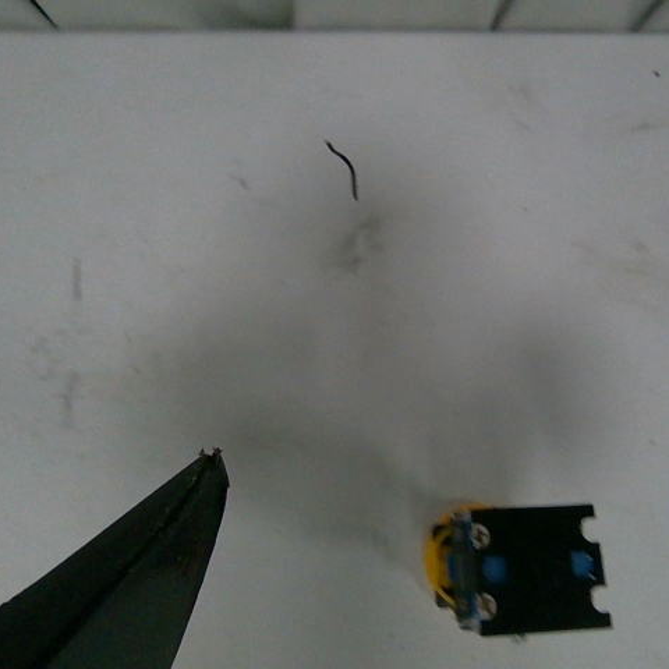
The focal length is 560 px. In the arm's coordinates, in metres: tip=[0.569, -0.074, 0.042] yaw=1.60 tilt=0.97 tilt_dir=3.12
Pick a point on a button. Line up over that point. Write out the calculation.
Button: at (496, 569)
Going straight down, the gripper lands at: (387, 532)
Gap right in the image: about 0.021 m
Gap up in the image: about -0.017 m
Image right, in the arm's axes = (cos(yaw), sin(yaw)) = (cos(1.60), sin(1.60)) = (-0.029, 1.000)
Image up, in the arm's axes = (-sin(yaw), cos(yaw)) = (-1.000, -0.029)
Move = gap right * image right + gap up * image up = 0.021 * (-0.029, 1.000) + (-0.017) * (-1.000, -0.029) = (0.016, 0.021) m
Target = tip + move = (0.569, -0.074) + (0.016, 0.021) = (0.585, -0.053) m
Distance to move = sqrt(0.016^2 + 0.021^2) = 0.026 m
Lined up before the move (within 0.02 m)? 0.026 >= 0.02, so no
